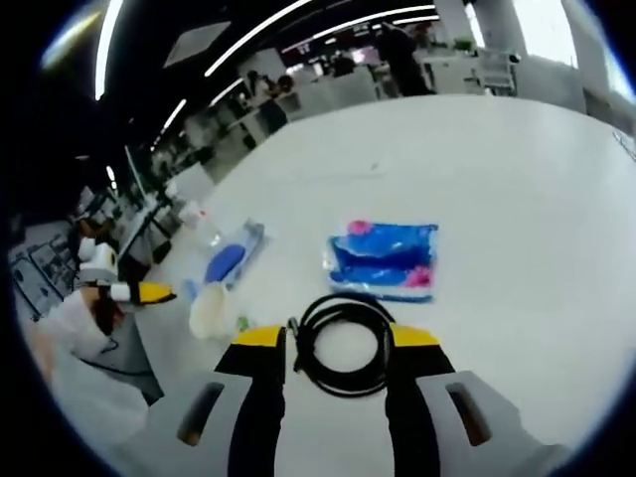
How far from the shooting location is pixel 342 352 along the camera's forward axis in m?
0.20

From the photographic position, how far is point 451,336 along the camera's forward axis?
0.17 metres

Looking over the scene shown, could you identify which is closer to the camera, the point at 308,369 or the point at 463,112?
the point at 308,369

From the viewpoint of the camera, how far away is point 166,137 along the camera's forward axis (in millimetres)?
3364

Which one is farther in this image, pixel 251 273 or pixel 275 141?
pixel 275 141

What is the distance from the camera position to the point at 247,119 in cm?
366.7

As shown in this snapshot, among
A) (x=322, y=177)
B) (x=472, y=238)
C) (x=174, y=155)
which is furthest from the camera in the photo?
(x=174, y=155)

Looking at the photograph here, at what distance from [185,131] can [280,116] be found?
8.192 feet

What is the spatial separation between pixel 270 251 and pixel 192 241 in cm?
35.2

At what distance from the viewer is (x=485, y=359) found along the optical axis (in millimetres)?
132

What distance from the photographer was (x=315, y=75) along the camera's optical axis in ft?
9.37

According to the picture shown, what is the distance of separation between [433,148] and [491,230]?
0.24 metres

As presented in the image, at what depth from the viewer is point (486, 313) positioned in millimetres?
162

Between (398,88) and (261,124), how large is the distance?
2.76 metres

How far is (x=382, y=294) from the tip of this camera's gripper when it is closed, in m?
0.11

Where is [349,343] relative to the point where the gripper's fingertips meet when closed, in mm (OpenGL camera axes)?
(9, -63, -76)

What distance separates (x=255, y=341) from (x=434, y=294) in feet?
0.63

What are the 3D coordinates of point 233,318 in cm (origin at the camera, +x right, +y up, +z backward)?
(-10.8, -9.6, -20.3)

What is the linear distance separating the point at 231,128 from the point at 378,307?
494.3cm

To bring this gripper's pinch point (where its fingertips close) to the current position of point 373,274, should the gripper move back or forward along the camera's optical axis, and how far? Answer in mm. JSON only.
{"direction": "forward", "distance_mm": 117}

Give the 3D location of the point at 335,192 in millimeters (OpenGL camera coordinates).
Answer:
(11, 78, -403)

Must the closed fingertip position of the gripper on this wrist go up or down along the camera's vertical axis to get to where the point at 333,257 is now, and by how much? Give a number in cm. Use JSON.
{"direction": "up", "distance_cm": 2.3}

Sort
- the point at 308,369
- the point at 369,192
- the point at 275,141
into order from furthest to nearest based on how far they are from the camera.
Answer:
the point at 275,141 → the point at 369,192 → the point at 308,369

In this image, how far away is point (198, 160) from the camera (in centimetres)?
402.2

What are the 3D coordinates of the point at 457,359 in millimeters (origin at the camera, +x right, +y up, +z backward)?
(121, -121, -147)

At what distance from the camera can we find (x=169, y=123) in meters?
3.26

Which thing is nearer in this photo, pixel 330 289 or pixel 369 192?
pixel 330 289
